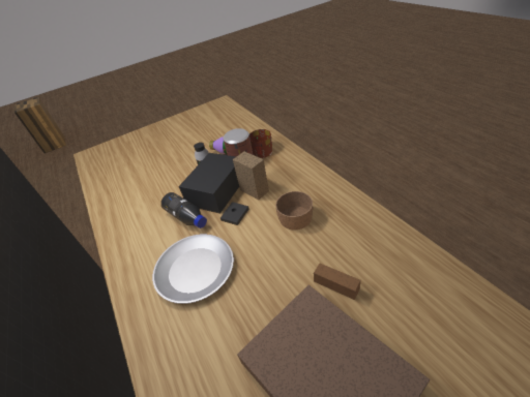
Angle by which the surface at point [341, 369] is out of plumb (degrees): 90
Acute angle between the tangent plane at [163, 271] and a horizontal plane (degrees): 25
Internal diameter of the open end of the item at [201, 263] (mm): 173
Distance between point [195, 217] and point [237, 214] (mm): 105
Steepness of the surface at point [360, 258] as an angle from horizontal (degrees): 0
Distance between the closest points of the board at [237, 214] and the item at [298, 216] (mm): 84
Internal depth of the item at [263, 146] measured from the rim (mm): 58
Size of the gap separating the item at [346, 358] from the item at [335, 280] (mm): 31
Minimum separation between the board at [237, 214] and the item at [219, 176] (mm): 15
